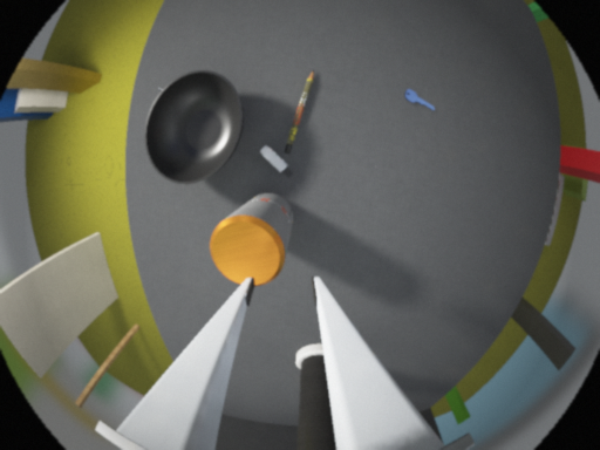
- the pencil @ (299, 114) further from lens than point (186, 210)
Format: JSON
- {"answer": false}
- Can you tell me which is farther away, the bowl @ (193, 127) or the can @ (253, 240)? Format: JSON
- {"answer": "bowl"}
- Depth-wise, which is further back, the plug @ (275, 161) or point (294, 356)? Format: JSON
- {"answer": "point (294, 356)"}
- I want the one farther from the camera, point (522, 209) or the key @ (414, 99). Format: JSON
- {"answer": "point (522, 209)"}
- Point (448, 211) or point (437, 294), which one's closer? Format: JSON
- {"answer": "point (448, 211)"}
